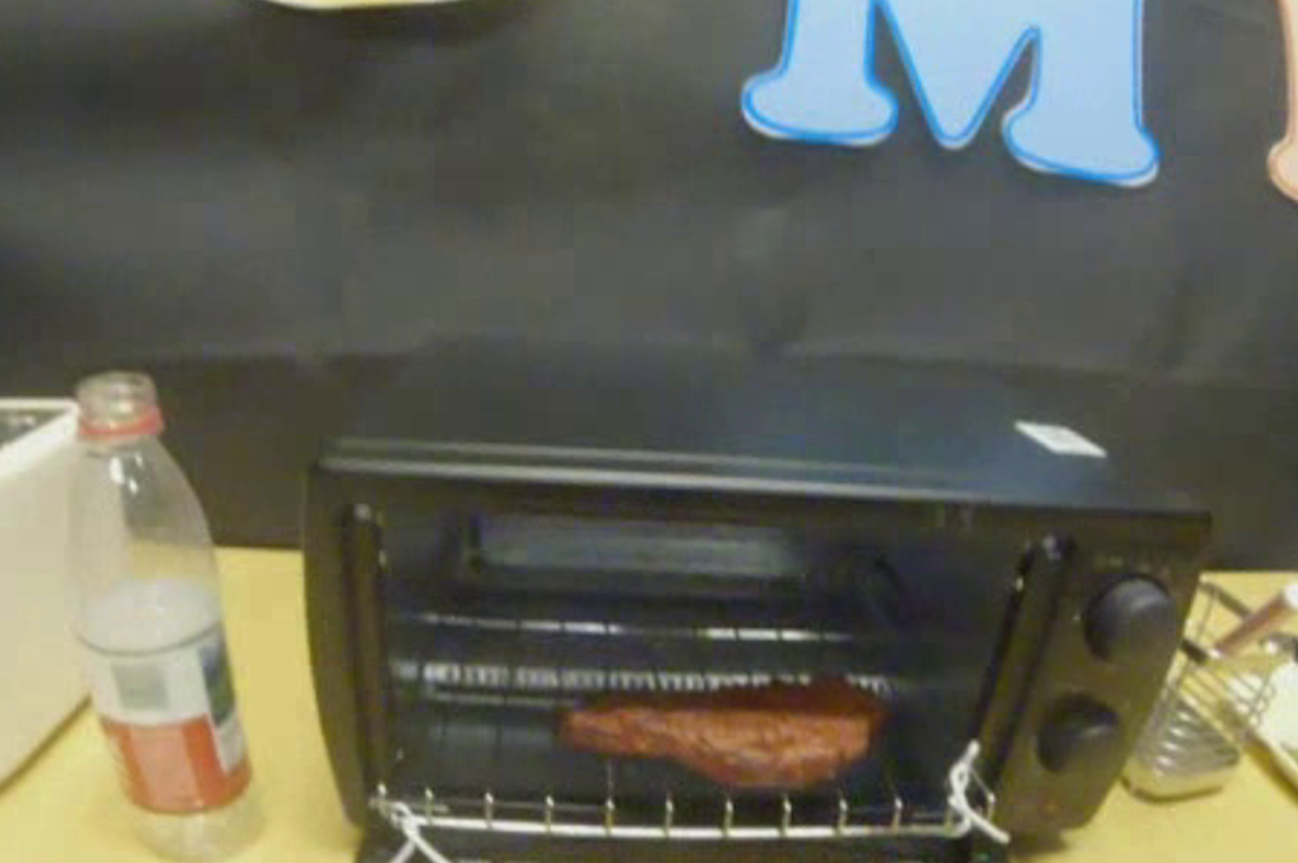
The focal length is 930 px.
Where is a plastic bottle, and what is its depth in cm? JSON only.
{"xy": [137, 522], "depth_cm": 30.7}
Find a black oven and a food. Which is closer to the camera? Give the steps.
Black oven: at (702, 508), depth ≈ 31.1 cm
Food: at (769, 739), depth ≈ 39.4 cm
Compare the depths: 31.1 < 39.4
Closer: black oven
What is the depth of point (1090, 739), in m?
0.343
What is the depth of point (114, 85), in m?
0.530
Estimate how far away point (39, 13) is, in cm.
49.3
